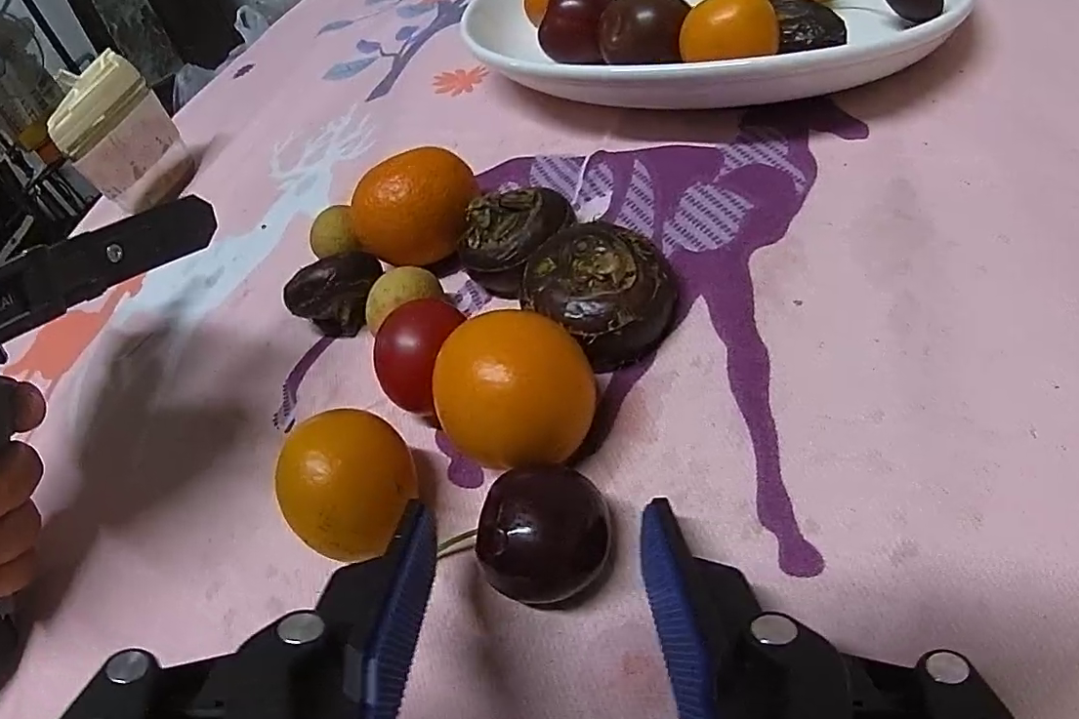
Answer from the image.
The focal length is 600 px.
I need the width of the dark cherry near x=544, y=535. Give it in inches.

In reality, the dark cherry near x=544, y=535 is 1.1 inches wide.

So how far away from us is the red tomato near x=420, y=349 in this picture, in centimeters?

The estimated depth of the red tomato near x=420, y=349 from the camera is 15.2 centimeters.

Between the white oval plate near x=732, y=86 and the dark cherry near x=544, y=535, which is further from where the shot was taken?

Seen from the camera, of the dark cherry near x=544, y=535 and the white oval plate near x=732, y=86 the further one is the white oval plate.

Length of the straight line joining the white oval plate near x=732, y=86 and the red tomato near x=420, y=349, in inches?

The estimated distance from the red tomato near x=420, y=349 to the white oval plate near x=732, y=86 is 5.0 inches.

